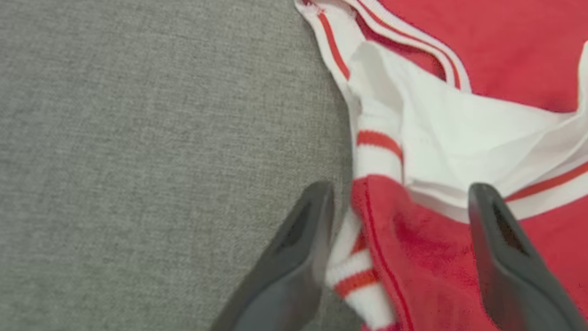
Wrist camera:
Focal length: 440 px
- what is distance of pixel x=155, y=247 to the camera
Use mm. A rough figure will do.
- 139 millimetres
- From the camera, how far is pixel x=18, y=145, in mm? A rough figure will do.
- 152 millimetres
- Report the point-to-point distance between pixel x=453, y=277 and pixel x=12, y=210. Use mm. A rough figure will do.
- 130 millimetres
